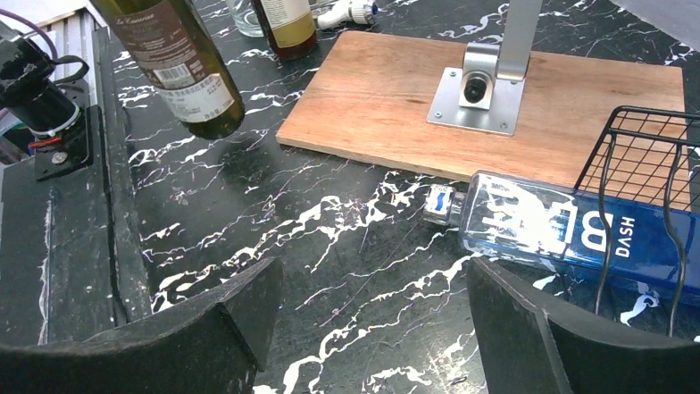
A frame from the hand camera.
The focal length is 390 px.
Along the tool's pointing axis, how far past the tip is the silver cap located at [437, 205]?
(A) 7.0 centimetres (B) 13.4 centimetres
(B) 13.4 centimetres

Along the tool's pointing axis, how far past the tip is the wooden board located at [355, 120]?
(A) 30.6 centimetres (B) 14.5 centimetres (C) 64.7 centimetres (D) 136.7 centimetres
(A) 30.6 centimetres

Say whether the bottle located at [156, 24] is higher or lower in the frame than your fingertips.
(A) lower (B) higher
(B) higher

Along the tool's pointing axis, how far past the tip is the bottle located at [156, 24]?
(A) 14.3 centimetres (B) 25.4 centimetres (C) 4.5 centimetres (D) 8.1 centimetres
(B) 25.4 centimetres

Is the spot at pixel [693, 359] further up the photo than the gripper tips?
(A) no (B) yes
(A) no

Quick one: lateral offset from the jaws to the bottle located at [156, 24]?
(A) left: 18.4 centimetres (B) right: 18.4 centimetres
(A) left: 18.4 centimetres

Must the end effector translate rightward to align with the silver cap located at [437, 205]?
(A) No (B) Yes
(B) Yes

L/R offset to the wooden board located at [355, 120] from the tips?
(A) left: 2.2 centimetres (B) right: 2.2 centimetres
(A) left: 2.2 centimetres

